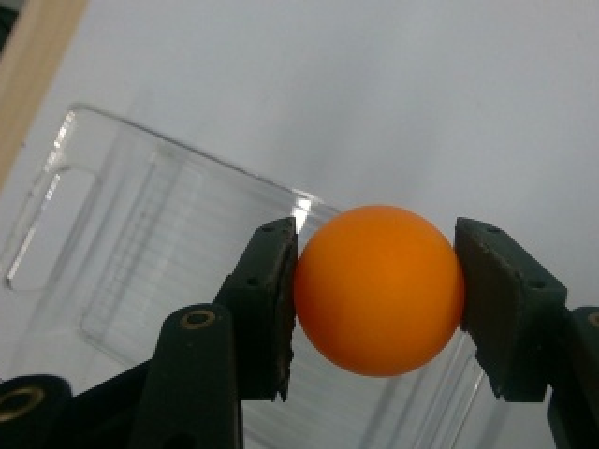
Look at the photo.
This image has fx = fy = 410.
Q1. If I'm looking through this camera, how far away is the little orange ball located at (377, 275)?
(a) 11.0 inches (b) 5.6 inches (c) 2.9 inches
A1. c

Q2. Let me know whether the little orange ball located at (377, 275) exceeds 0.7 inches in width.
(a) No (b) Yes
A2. b

